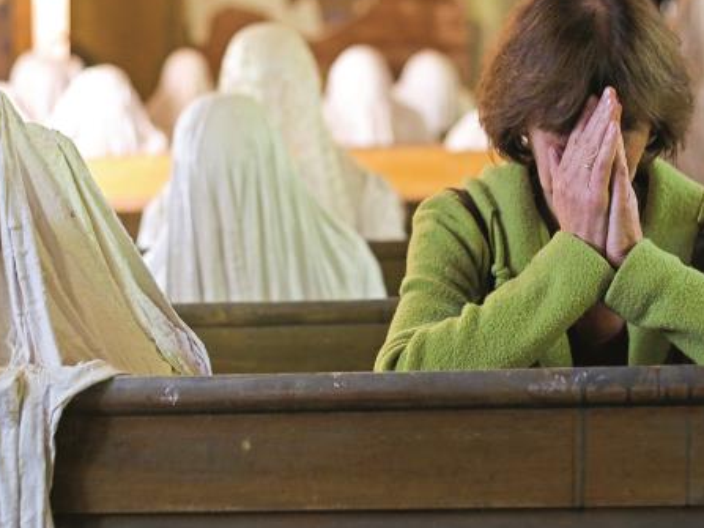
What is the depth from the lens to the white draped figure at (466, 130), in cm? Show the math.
Edge pixels: (443, 144), (490, 144)
Actual size parallel to the image plane ≈ 24.6 cm
Size in the image = 490 − 443 = 47 px
Focal length ≈ 1890 px
Distance from the camera = focal length × actual size / size in the image = 1890 × 24.6 / 47 = 989.2 cm
